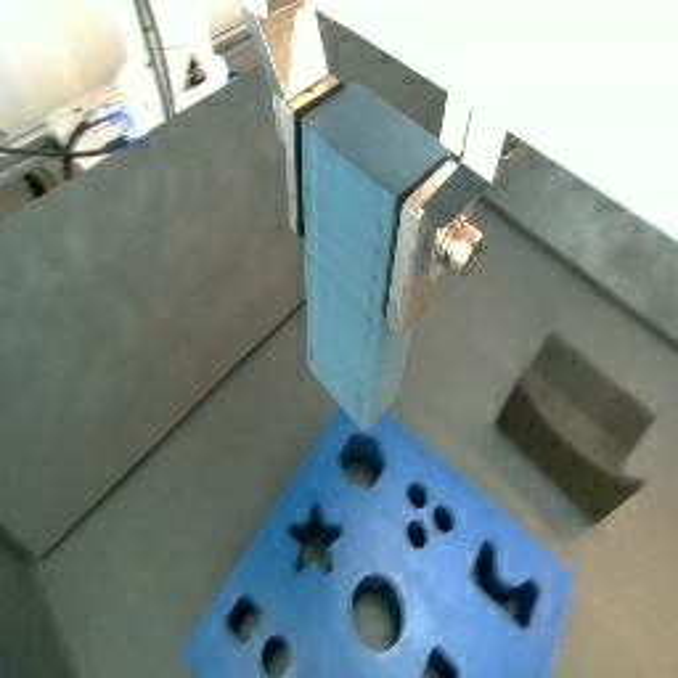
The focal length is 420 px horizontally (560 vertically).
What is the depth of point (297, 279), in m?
0.514
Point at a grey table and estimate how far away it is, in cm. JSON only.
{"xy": [160, 332], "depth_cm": 42.5}
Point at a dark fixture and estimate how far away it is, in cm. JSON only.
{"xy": [576, 419], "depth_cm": 45.0}
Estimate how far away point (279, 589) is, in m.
0.328
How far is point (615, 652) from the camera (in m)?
0.355
